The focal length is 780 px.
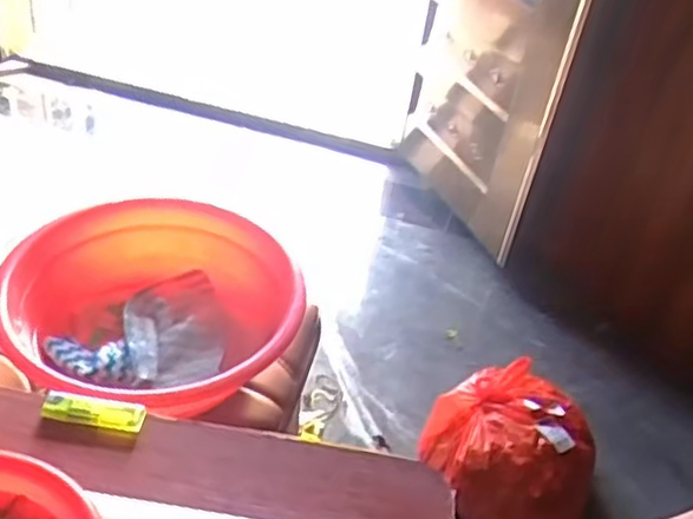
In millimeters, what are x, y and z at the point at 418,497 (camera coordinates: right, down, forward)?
(57, 189, 623)

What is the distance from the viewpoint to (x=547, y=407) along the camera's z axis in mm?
1288

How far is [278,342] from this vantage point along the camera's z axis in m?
0.769

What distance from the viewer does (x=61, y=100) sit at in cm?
273.3

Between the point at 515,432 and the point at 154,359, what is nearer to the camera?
the point at 154,359

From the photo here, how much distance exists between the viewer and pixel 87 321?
86.1cm

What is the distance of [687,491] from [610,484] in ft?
0.455

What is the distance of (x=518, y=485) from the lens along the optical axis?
1.177m

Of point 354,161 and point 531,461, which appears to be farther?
point 354,161

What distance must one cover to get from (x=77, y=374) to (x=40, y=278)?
0.130m

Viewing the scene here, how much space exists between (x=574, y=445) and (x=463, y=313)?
2.066ft

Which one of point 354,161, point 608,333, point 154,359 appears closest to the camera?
point 154,359

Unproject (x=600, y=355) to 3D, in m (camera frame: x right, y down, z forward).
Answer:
(0.524, 0.199, 1.642)

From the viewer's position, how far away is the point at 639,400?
1531 mm

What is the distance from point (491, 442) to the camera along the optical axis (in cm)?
121.9

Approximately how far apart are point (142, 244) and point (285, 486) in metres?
0.464

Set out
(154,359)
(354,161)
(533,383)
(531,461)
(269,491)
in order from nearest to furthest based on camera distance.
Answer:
(269,491) → (154,359) → (531,461) → (533,383) → (354,161)

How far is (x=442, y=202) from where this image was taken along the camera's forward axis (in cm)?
255.1

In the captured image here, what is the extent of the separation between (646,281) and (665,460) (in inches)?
13.65

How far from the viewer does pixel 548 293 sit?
184.0cm

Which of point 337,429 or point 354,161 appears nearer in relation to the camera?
point 337,429

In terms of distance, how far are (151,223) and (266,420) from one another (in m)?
0.295

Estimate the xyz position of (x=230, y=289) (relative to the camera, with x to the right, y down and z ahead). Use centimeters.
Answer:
(-14.4, 3.7, 96.3)
